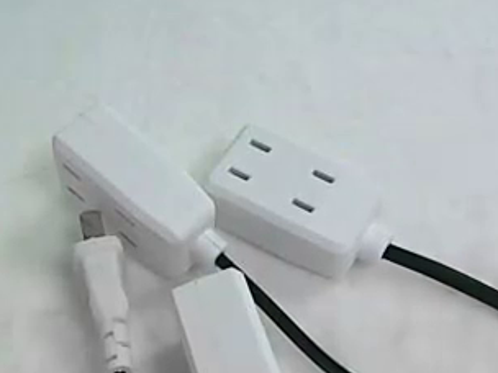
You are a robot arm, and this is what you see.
### Quick question, how long is the small white plug at (305, 208)?
A) 75 mm
B) 49 mm
B) 49 mm

### the small white plug at (305, 208) how wide
A) 29 mm
B) 204 mm
C) 106 mm
D) 55 mm
A) 29 mm

### The small white plug at (305, 208) is how far from the camera?
A) 191 mm
B) 414 mm
A) 191 mm

